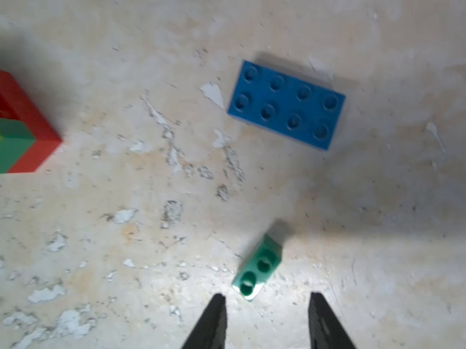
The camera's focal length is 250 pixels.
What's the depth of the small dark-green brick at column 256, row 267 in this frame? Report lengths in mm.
142 mm
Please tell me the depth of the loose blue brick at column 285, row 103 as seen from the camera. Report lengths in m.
0.141 m
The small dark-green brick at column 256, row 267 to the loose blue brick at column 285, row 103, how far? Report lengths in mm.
89 mm
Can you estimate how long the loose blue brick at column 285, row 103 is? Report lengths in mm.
62 mm
